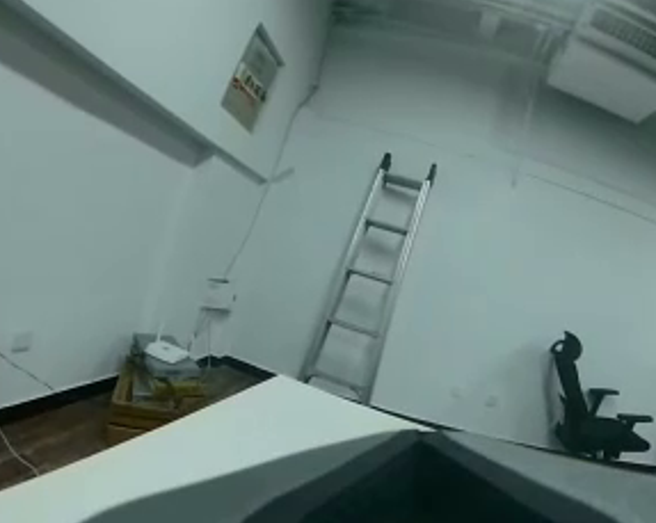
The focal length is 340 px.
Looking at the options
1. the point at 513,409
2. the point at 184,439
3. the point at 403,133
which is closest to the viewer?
the point at 184,439

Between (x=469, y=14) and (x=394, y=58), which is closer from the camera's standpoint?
(x=469, y=14)

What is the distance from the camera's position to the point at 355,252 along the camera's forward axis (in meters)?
2.226

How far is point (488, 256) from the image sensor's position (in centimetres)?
210.4

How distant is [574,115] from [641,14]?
949 mm

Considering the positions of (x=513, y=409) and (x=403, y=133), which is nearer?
(x=513, y=409)

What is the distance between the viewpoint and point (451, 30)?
7.298 ft

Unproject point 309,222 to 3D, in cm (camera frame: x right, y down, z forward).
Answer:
(-12.9, -26.6, 239.3)

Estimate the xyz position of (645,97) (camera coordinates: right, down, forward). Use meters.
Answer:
(2.062, -1.147, 1.543)

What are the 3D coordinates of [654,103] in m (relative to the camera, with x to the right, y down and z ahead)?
(2.158, -1.117, 1.543)

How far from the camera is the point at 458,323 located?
2.108 meters

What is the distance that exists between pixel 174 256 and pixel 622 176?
305.1 centimetres

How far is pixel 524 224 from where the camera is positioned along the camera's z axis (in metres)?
2.066

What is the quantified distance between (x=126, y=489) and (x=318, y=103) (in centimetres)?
258.7

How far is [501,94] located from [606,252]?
4.656 feet

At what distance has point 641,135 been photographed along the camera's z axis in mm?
1888

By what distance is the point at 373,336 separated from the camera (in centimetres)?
216.3

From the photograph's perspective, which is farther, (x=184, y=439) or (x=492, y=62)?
(x=492, y=62)

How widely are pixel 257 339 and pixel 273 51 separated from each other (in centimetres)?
186.9

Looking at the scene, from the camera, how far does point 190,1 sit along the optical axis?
51.12 inches

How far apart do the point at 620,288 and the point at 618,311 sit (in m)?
0.168

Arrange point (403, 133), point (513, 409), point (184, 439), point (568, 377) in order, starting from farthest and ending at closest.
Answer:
point (403, 133) → point (513, 409) → point (568, 377) → point (184, 439)

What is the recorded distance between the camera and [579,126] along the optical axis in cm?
202.1
